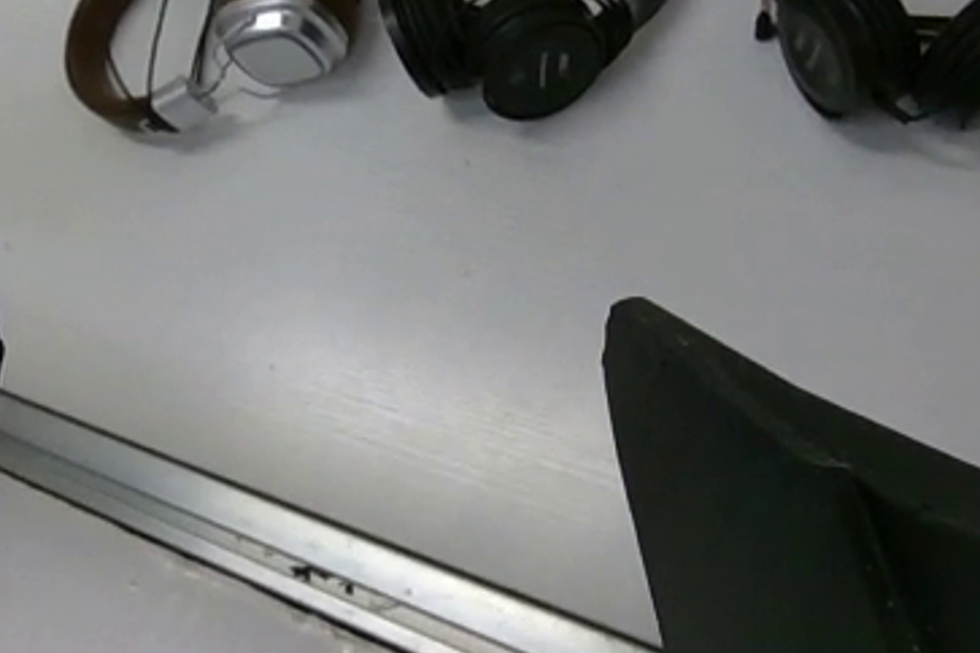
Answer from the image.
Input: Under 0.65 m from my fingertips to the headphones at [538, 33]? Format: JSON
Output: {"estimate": true}
